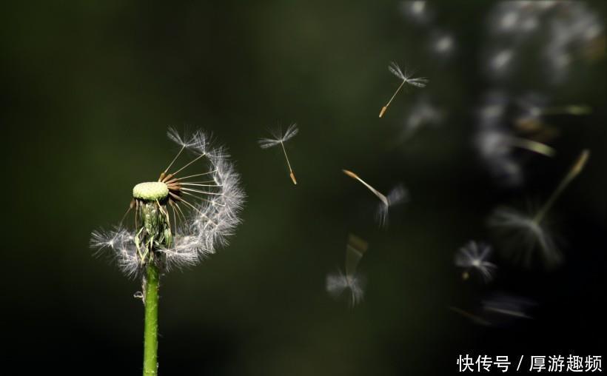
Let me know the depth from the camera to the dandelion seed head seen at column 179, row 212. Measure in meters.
0.293 m

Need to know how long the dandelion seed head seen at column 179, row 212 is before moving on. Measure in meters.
0.039 m

